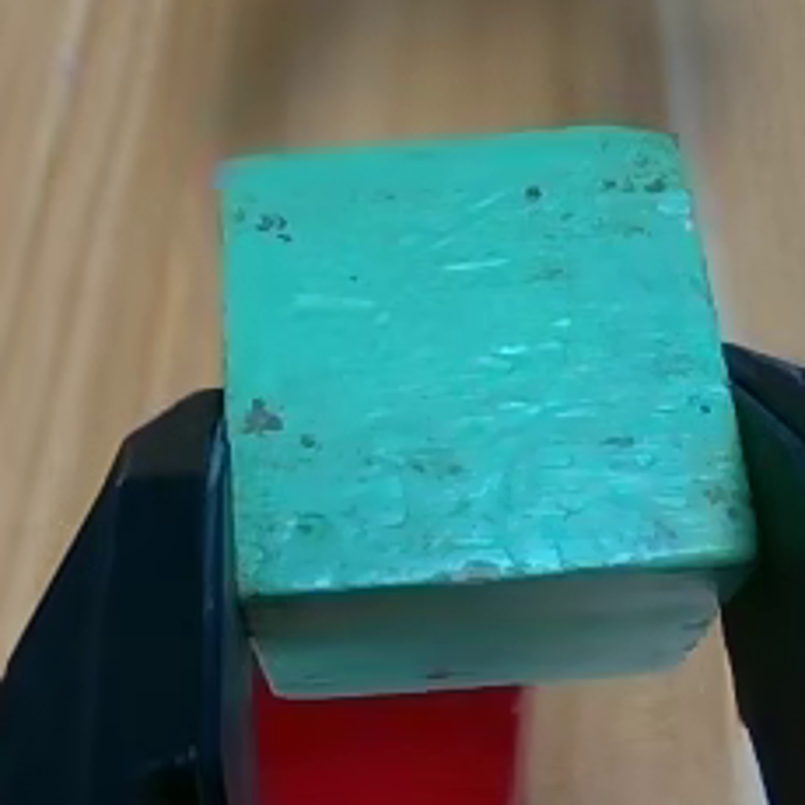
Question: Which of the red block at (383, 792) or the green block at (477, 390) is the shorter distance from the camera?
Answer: the green block

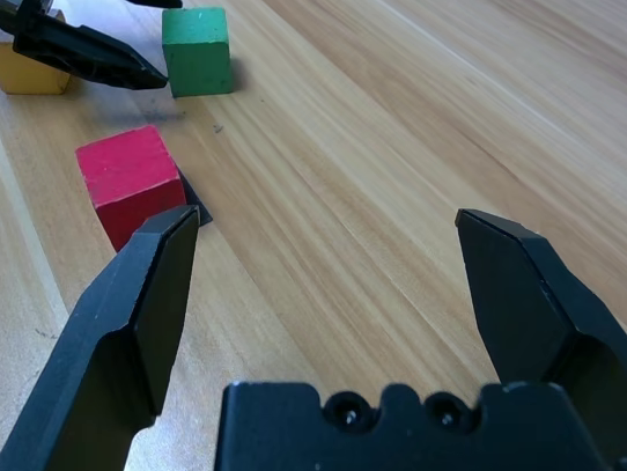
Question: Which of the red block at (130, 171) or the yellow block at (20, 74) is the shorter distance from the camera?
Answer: the red block

